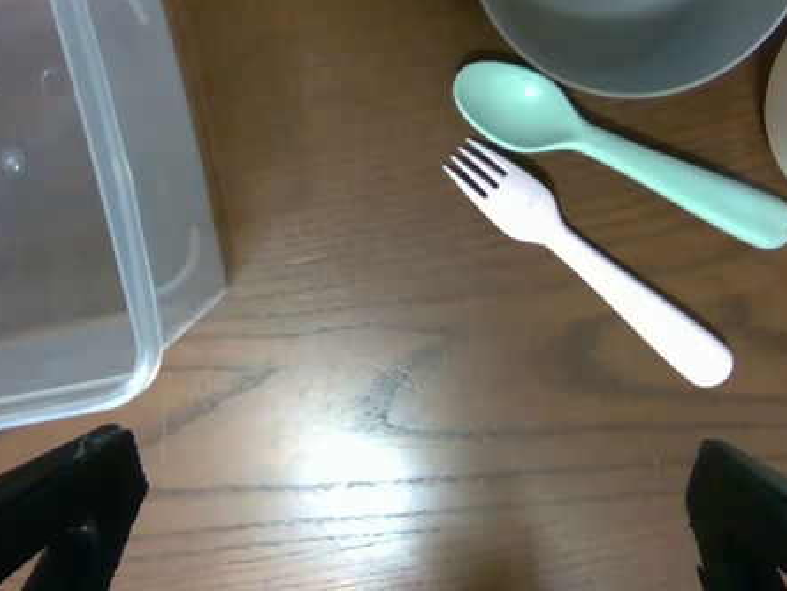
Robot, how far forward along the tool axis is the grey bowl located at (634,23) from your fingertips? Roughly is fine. The gripper's remaining advance to be level with the grey bowl located at (634,23) is 19 centimeters.
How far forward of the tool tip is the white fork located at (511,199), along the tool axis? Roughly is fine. Measured along the approach axis, the fingertips are short of the white fork located at (511,199) by 17 centimeters.
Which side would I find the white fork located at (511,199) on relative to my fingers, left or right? Relative to the gripper, the white fork located at (511,199) is on the right.
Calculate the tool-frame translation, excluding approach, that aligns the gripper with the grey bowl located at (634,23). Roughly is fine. The alignment correction needed for the grey bowl located at (634,23) in the end effector's frame is 9 centimeters right and 7 centimeters up.
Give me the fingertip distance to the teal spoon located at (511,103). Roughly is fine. The teal spoon located at (511,103) lies roughly 18 centimeters from the fingertips.
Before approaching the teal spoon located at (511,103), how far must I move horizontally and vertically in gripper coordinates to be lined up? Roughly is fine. The alignment correction needed for the teal spoon located at (511,103) in the gripper's frame is 4 centimeters right and 4 centimeters up.
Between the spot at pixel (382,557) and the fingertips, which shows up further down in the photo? In the photo, the spot at pixel (382,557) appears further down.
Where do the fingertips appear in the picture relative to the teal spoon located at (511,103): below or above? The fingertips appear below the teal spoon located at (511,103) in the picture.
